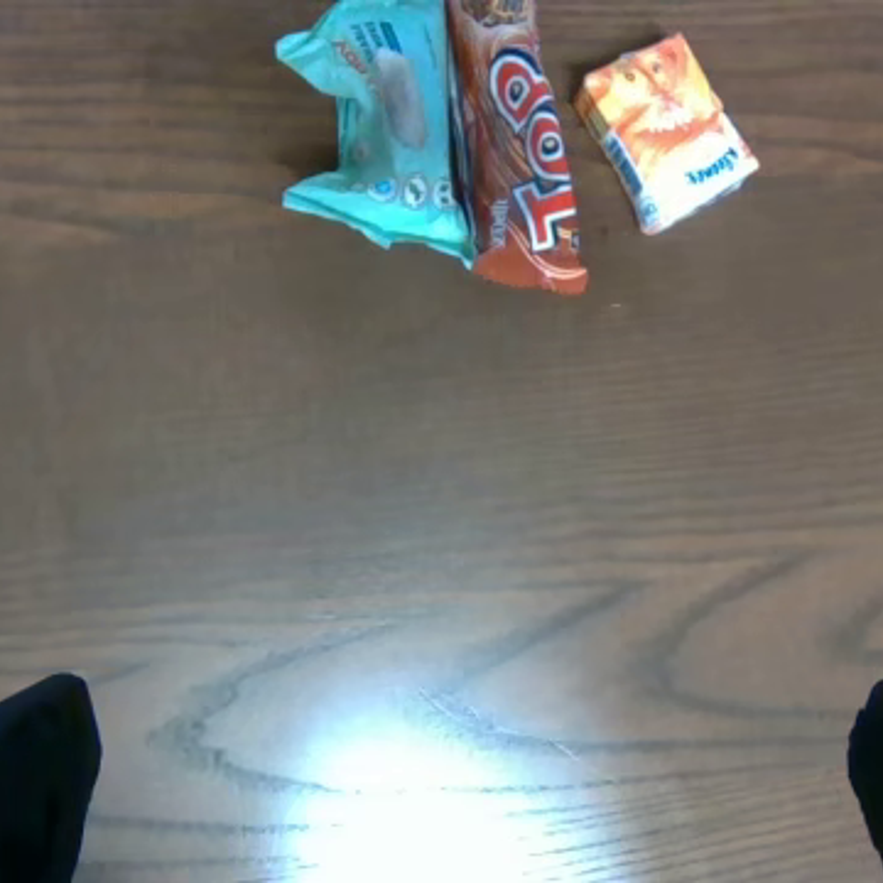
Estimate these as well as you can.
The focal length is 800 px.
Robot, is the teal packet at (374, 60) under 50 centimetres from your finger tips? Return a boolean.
True
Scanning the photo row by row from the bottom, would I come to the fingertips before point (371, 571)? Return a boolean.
True
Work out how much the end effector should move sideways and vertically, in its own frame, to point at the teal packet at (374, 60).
Left 3.8 centimetres, up 7.0 centimetres
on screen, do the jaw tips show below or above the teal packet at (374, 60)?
Below
